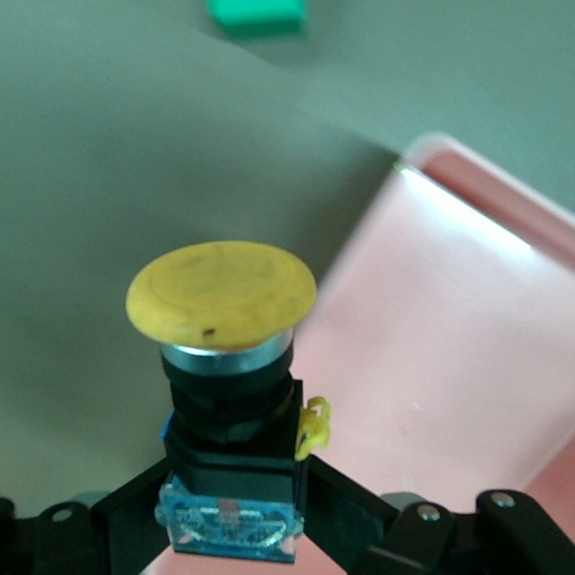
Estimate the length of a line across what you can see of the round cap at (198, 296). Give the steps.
Real size ~ 3.8 cm
Edge pixels: (127, 296), (315, 296)
Size in the image = 315 - 127 = 188 px
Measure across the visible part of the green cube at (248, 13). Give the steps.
Real size ~ 5.3 cm
Edge pixels: (210, 13), (305, 13)
Size in the image = 305 - 210 = 95 px
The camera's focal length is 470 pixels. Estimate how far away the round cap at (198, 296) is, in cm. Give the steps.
Distance = focal length * real size / size in the image = 470 * 3.8 / 188 = 9.5 cm
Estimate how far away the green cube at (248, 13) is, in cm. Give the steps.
Distance = focal length * real size / size in the image = 470 * 5.3 / 95 = 26.2 cm
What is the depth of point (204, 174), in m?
0.331
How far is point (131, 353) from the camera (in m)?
0.373
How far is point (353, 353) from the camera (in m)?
0.352
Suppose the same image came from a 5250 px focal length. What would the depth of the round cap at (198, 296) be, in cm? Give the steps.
Distance = focal length * real size / size in the image = 5250 * 3.8 / 188 = 106.1 cm
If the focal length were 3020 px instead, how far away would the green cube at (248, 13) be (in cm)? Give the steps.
Distance = focal length * real size / size in the image = 3020 * 5.3 / 95 = 168.5 cm
